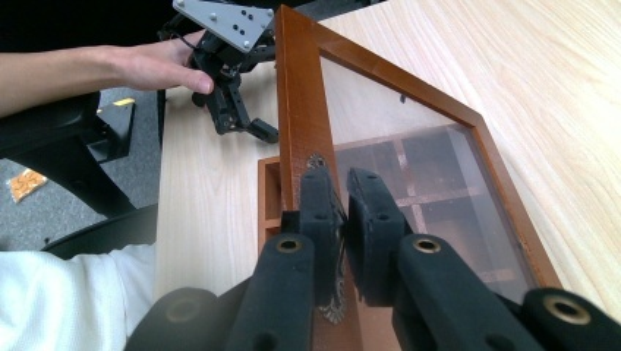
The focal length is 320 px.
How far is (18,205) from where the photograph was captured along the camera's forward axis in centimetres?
134.5

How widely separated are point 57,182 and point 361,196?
0.568 m

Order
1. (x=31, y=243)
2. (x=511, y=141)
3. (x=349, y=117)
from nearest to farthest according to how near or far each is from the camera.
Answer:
(x=349, y=117)
(x=511, y=141)
(x=31, y=243)

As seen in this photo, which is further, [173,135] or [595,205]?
[173,135]

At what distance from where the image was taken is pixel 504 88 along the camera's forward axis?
345 mm

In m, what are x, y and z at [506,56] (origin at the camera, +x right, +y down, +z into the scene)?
(0.228, -0.139, 0.366)

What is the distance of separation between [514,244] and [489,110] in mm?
163

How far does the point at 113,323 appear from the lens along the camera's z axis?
0.375 metres

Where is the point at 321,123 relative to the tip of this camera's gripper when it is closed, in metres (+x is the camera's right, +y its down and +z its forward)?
(-0.003, -0.034, 0.045)

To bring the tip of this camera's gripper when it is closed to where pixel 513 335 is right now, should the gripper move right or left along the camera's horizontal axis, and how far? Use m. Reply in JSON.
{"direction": "right", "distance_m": 0.023}

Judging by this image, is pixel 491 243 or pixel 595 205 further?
pixel 595 205

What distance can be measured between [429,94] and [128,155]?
4.621ft

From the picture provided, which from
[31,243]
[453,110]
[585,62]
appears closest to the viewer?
[453,110]

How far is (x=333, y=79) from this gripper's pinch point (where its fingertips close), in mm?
100

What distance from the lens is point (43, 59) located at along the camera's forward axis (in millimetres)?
349

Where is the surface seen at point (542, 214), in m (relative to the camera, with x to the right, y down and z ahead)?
(0.204, 0.033, 0.276)

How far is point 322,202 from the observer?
0.283 feet

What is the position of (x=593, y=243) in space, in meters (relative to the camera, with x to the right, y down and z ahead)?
(0.232, 0.055, 0.257)

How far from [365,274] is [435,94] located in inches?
8.67

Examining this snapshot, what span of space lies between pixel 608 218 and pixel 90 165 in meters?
0.631

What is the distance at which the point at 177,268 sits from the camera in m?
0.321

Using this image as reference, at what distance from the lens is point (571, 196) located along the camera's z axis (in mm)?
278

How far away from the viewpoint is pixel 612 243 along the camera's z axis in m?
0.255

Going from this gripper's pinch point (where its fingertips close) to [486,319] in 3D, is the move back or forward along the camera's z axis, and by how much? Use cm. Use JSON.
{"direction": "back", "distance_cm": 6.1}

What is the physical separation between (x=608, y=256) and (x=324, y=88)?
0.267m

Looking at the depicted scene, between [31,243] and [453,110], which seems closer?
[453,110]

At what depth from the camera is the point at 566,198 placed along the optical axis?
0.913 ft
